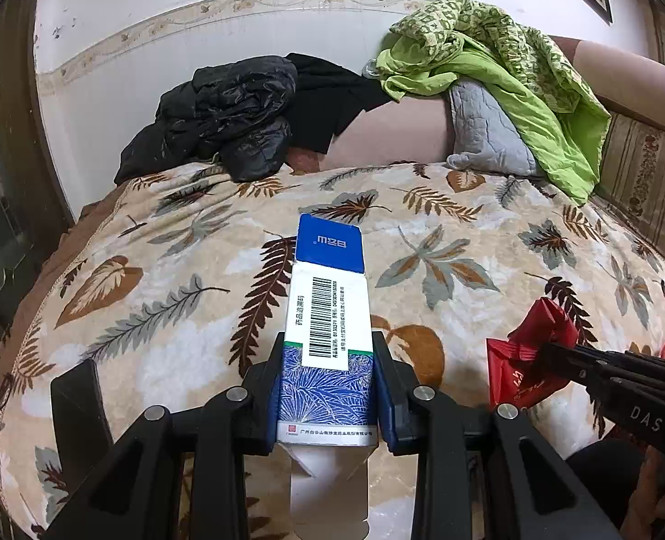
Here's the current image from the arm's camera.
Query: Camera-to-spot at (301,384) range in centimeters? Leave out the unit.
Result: 8.9
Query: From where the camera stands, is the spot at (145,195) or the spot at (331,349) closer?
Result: spot at (331,349)
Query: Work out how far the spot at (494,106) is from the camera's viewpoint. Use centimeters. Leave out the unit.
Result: 58.4
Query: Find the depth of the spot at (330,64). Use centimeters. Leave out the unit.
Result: 71.0
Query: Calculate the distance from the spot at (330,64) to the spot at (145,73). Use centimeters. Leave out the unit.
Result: 62.5
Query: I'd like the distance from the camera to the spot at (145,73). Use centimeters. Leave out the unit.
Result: 59.9
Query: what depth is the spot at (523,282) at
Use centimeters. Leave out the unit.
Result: 30.7
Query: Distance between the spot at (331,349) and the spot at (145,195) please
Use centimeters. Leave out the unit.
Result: 62.4
